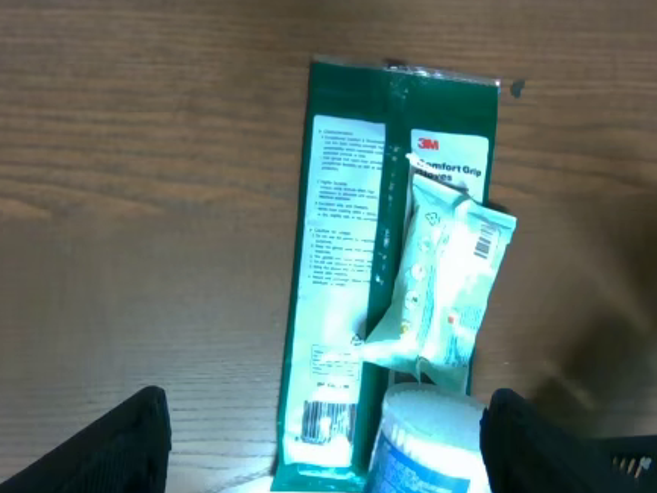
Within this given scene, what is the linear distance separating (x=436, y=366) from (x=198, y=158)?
0.217m

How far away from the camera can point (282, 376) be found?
345 millimetres

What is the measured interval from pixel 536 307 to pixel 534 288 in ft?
0.046

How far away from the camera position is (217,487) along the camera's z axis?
34.2 centimetres

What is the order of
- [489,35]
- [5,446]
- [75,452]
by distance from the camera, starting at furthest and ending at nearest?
[489,35]
[5,446]
[75,452]

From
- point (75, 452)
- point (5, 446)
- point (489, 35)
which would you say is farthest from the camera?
point (489, 35)

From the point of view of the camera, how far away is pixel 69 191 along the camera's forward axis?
0.329 metres

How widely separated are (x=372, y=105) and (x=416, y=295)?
0.453ft

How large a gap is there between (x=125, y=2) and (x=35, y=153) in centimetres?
12.1

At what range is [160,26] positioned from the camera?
339mm

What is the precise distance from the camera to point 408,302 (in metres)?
0.316

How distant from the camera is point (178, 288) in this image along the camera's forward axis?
1.111 feet

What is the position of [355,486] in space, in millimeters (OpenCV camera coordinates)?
(19, 168, 347)

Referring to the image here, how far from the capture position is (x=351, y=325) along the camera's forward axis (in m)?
0.341

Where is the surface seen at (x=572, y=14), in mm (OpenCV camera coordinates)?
(191, -182, 383)

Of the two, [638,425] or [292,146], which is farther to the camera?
[638,425]

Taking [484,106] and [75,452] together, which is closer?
[75,452]

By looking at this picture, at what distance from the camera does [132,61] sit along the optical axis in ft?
1.101

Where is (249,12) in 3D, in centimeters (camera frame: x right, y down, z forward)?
(-5.6, -16.7, 34.8)

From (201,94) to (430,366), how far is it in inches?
9.63

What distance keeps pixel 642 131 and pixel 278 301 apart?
12.45 inches

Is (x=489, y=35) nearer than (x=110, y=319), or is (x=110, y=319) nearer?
(x=110, y=319)

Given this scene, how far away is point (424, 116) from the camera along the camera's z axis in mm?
355
